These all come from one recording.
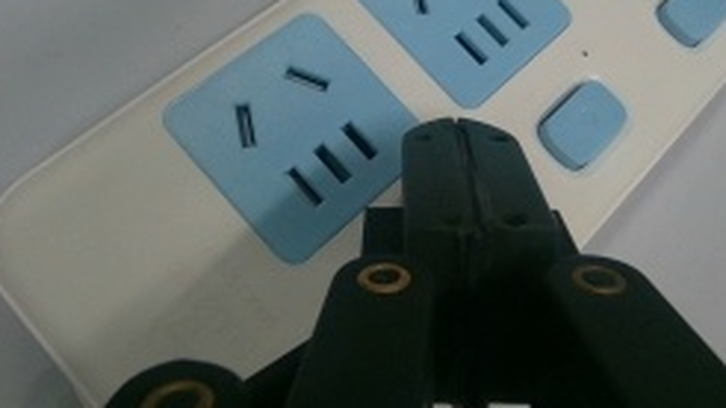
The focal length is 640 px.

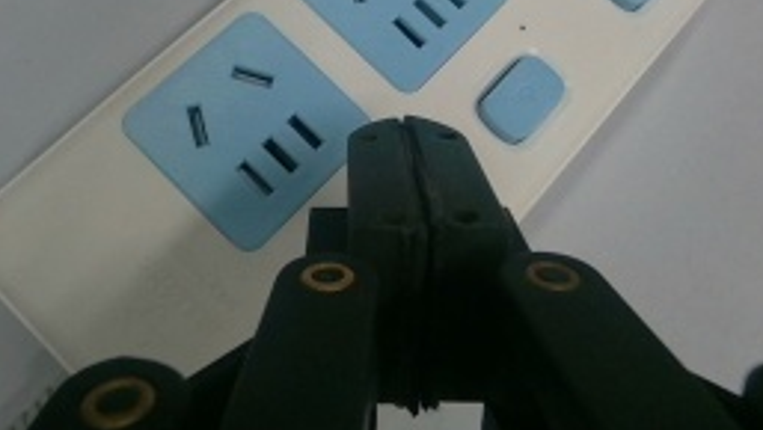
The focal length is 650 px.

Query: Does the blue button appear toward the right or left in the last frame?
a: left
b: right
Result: b
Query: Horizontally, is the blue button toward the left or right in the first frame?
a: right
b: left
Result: a
